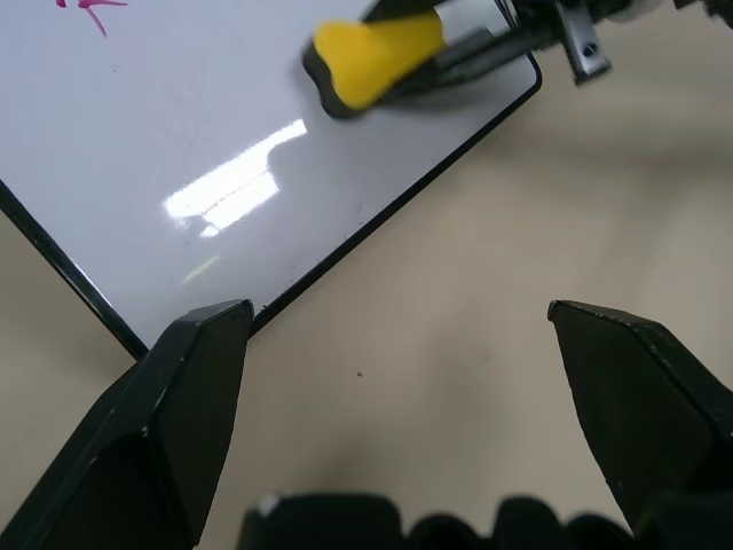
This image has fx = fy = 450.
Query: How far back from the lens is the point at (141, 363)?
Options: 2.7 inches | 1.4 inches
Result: 2.7 inches
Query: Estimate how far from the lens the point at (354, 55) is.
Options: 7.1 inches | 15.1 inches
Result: 7.1 inches
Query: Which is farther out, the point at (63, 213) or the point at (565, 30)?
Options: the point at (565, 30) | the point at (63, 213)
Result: the point at (565, 30)
